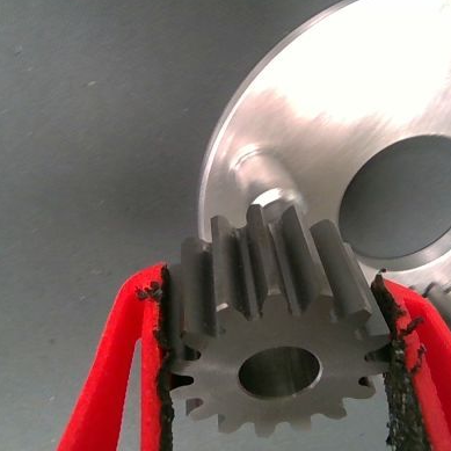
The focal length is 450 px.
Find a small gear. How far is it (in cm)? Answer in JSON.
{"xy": [278, 334], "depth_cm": 7.6}
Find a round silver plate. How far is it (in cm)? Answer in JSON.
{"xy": [399, 63], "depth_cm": 13.0}
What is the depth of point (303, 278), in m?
0.077
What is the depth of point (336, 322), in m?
0.076
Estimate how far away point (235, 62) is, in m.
0.129
